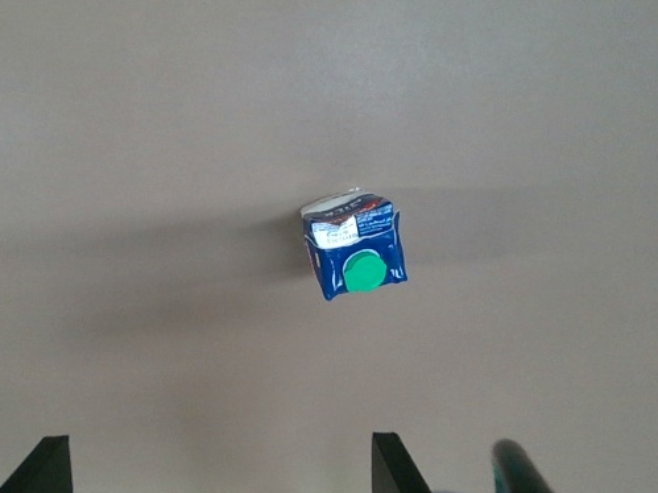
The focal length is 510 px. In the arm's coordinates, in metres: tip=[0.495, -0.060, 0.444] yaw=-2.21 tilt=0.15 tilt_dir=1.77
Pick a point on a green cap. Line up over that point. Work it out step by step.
Green cap: at (364, 270)
Where the gripper would land: (280, 221)
Error right in the image ≈ 0.074 m
Error up in the image ≈ -0.006 m
Image right, in the arm's axes = (cos(yaw), sin(yaw)) = (cos(-2.21), sin(-2.21)) = (-0.597, -0.803)
Image up, in the arm's axes = (-sin(yaw), cos(yaw)) = (0.803, -0.597)
Move = error right × image right + error up × image up = 0.074 × (-0.597, -0.803) + (-0.006) × (0.803, -0.597) = (-0.049, -0.056) m
Goal = tip + move = (0.495, -0.060) + (-0.049, -0.056) = (0.446, -0.116) m
Length of the move = √((-0.049)² + (-0.056)²) = 0.074 m
Already lined up (within 0.02 m)? 0.074 ≥ 0.02, so no
